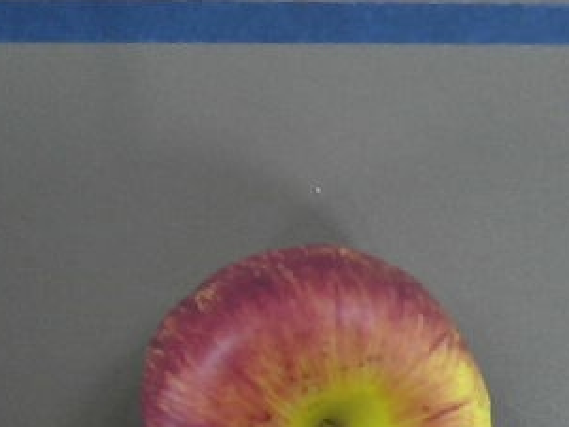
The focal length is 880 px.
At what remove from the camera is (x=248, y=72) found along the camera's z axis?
7.64 inches

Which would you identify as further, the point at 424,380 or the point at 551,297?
the point at 551,297

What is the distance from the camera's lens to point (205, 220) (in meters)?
0.195

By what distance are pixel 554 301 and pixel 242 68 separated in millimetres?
89

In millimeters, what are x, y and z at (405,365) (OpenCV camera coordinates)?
(21, 26, 149)

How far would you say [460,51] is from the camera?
0.198 metres

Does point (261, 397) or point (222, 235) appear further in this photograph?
point (222, 235)

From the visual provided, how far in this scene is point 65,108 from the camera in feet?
0.626

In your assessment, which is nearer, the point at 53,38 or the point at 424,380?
the point at 424,380

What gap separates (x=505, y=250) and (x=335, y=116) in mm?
50

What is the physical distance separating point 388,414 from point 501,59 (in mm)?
90

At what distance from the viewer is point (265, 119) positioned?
195 mm

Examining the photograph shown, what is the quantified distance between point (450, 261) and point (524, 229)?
0.019 meters

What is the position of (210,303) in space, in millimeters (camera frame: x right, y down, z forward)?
(-13, 16, 153)

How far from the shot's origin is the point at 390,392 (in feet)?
0.489

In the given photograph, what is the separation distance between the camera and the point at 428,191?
0.199 m

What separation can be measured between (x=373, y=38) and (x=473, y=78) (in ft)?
0.079

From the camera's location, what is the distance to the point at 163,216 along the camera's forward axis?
194 millimetres

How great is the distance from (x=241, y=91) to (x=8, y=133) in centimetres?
5.0

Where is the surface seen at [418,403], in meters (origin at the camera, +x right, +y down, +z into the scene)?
(0.023, 0.033, 0.150)

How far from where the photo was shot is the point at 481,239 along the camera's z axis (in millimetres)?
200
